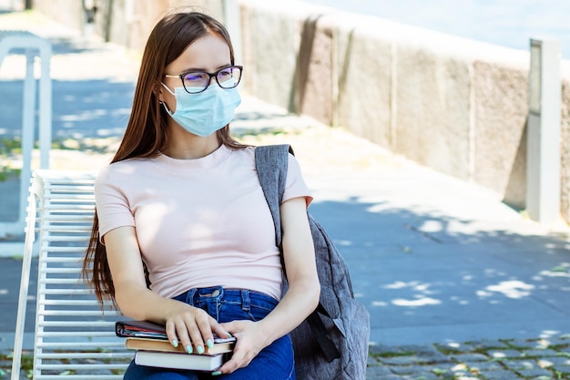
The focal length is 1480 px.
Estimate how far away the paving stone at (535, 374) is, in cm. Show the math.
Endpoints: (519, 374), (555, 374)
True size ≈ 16.3 cm
Size in the image = 555 − 519 = 36 px
Depth = focal length × true size / size in the image = 1480 × 16.3 / 36 = 670.1 cm
